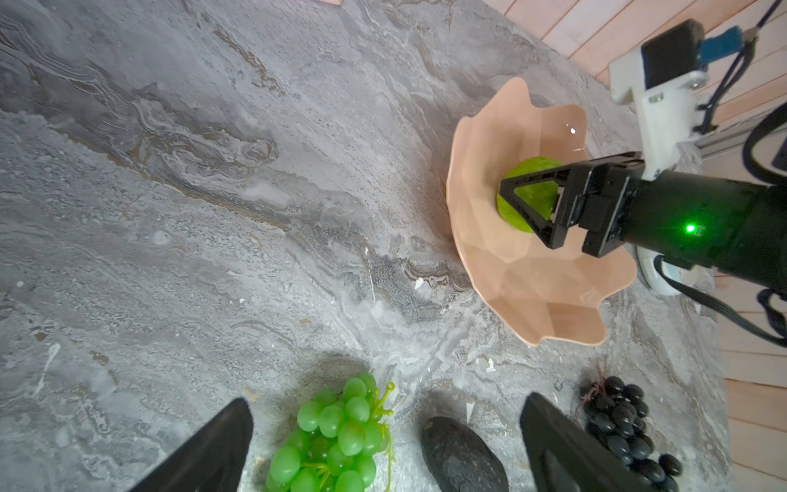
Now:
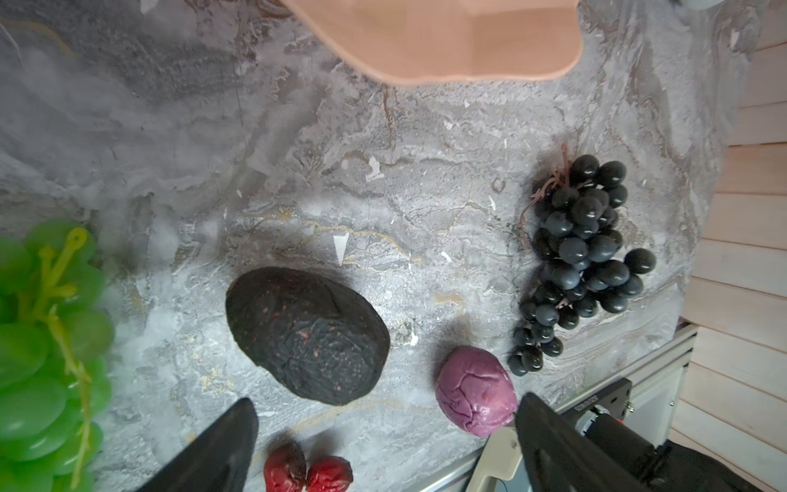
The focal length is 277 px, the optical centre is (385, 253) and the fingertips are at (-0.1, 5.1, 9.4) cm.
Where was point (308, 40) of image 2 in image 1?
[469, 301]
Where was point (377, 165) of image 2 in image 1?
[492, 363]
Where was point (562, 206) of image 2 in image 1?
[604, 409]
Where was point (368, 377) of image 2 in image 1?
out of view
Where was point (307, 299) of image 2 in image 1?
[474, 441]
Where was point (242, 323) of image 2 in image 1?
[442, 449]
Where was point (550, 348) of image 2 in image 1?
out of view
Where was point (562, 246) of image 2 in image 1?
[609, 441]
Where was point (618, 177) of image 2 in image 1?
[639, 396]
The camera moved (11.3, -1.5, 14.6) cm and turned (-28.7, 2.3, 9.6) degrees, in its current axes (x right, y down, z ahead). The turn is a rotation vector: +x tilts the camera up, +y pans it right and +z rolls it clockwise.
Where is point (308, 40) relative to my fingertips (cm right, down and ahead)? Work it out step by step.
Same point in image 1: (469, 301)
Lens distortion: small
Without the rotation = (469, 301) rotated by (28.7, -2.3, -9.6) degrees = (456, 144)
Disparity in x = 456 − 308 = 148 px
Pixels from centre = 456 − 385 = 71 px
Depth = (focal length × move right − pixels from centre × move ahead) / disparity = (277 × 11.3 − 71 × 14.6) / 148 = (3130.1 − 1036.6) / 148 = 2093.5 / 148 = 14.1 cm
Right of the camera ≈ -3.9 cm
Down from the camera ≈ -10.2 cm
From the fingertips = (right, down, depth) − fingertips = (-3.9, -10.2, 14.1) − (-0.1, 5.1, 9.4) = (-3.8, -15.3, 4.7) cm
Between the fingers? no
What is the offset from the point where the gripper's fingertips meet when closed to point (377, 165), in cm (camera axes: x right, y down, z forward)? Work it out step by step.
Same point in image 1: (492, 363)
Lens distortion: small
Without the rotation = (492, 363) rotated by (28.7, -2.3, -9.6) degrees = (479, 202)
Disparity in x = 479 − 377 = 102 px
Pixels from centre = 479 − 385 = 94 px
Depth = (focal length × move right − pixels from centre × move ahead) / disparity = (277 × 11.3 − 94 × 14.6) / 102 = (3130.1 − 1372.4) / 102 = 1757.7 / 102 = 17.2 cm
Right of the camera ≈ -0.5 cm
Down from the camera ≈ -5.1 cm
From the fingertips = (right, down, depth) − fingertips = (-0.5, -5.1, 17.2) − (-0.1, 5.1, 9.4) = (-0.4, -10.2, 7.8) cm
Between the fingers? no
